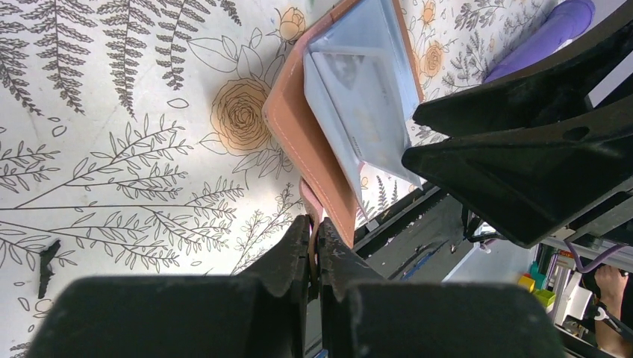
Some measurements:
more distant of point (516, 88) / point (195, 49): Point (516, 88).
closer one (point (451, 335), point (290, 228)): Point (451, 335).
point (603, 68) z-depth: 16 cm.
